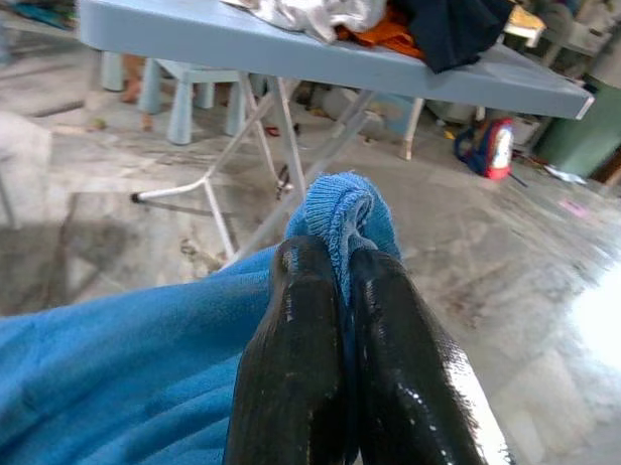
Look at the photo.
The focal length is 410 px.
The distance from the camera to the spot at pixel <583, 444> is 1070 millimetres.
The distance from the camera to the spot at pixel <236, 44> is 442 millimetres.
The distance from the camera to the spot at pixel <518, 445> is 1012 millimetres.
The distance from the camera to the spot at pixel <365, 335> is 65 millimetres.
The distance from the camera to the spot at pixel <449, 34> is 533 millimetres.
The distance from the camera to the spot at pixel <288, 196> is 938 millimetres.
